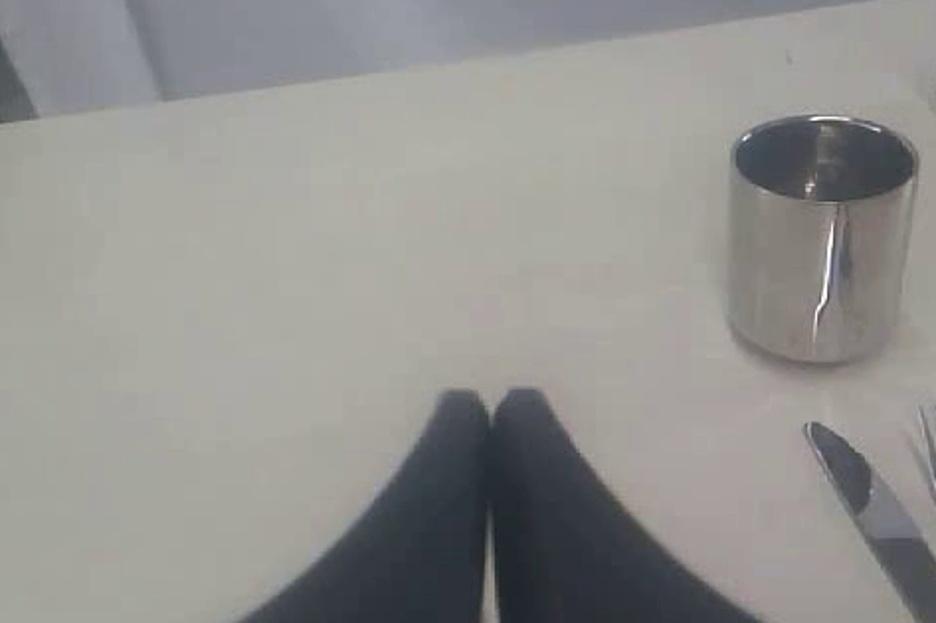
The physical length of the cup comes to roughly 9.4 centimeters.
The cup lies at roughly 33.2 centimeters from the camera.
